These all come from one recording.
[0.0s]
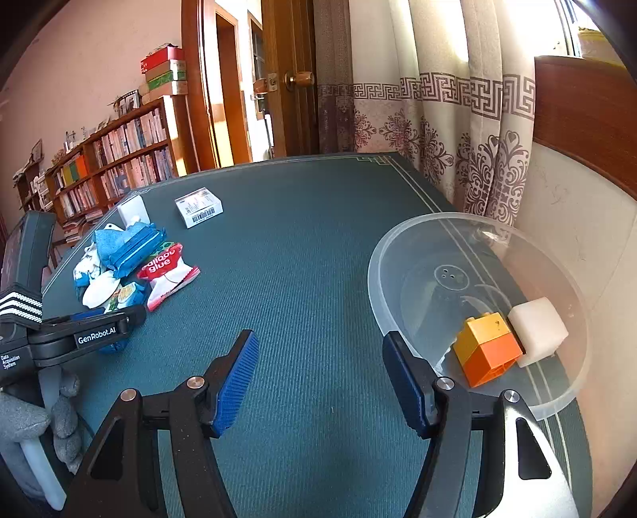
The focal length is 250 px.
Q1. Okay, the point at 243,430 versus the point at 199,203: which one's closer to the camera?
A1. The point at 243,430

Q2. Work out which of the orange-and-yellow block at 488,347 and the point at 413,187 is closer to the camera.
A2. The orange-and-yellow block at 488,347

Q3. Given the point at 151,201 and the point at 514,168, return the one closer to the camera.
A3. The point at 514,168

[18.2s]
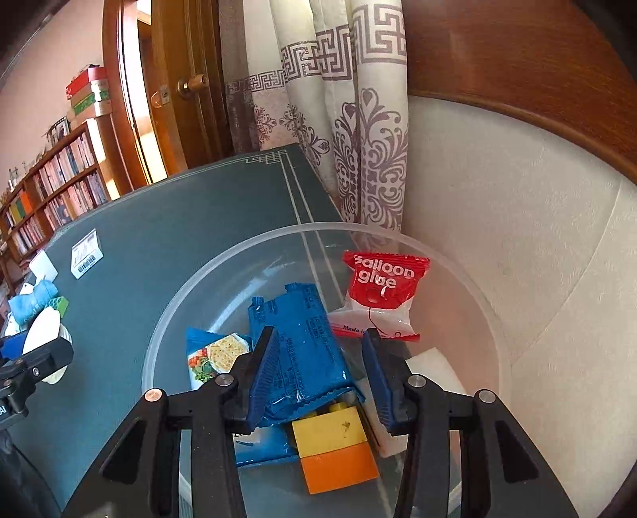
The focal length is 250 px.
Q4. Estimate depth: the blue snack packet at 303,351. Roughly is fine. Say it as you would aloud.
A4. One hundred twenty-one millimetres

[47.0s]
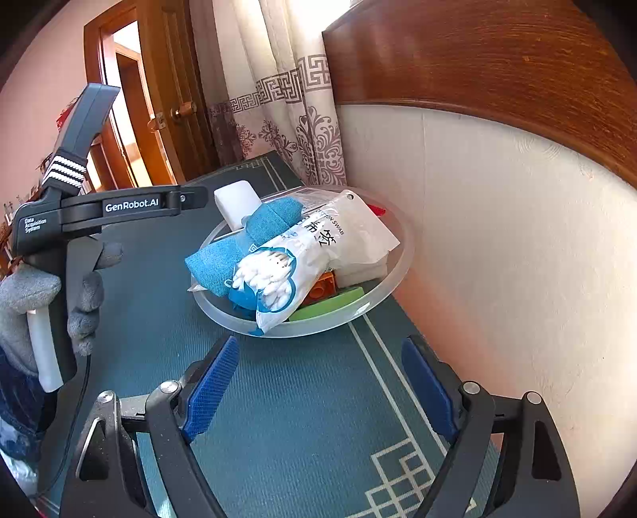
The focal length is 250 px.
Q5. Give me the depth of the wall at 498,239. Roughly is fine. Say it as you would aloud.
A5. One hundred thirty millimetres

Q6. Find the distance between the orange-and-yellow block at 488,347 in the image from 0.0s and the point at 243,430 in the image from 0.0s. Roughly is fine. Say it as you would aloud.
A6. One hundred sixty-five millimetres

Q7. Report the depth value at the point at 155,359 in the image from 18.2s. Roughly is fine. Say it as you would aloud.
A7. One hundred twenty-three millimetres

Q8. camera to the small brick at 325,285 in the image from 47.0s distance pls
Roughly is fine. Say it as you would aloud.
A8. Two hundred four millimetres

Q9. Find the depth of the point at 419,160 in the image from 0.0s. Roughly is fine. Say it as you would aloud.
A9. Four hundred fifty-nine millimetres

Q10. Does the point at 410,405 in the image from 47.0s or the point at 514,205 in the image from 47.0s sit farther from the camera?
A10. The point at 410,405 in the image from 47.0s

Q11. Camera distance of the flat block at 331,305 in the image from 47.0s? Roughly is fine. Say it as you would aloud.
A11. One hundred seventy-seven millimetres

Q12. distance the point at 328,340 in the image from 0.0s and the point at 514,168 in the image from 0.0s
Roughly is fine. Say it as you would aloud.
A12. Two hundred sixty-six millimetres

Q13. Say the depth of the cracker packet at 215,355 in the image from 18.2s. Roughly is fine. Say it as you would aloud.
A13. One hundred thirty-five millimetres

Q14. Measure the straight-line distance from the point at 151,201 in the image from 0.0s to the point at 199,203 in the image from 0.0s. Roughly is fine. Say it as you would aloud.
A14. Two hundred twenty-seven millimetres

